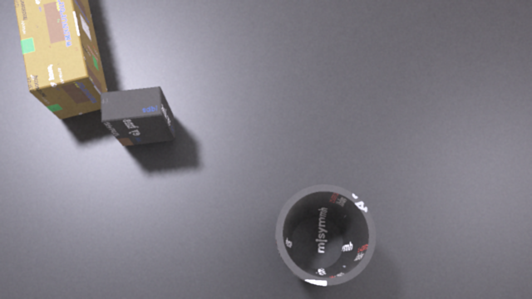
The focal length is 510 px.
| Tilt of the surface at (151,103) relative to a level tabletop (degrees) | 0° |
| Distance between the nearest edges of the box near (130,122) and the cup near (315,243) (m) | 0.096 m |
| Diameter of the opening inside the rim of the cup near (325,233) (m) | 0.051 m |
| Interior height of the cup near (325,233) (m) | 0.048 m |
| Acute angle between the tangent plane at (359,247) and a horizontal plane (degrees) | 83° |
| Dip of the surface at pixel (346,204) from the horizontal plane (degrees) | 86° |
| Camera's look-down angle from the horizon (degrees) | 73° |
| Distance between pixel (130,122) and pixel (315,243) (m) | 0.146 m |
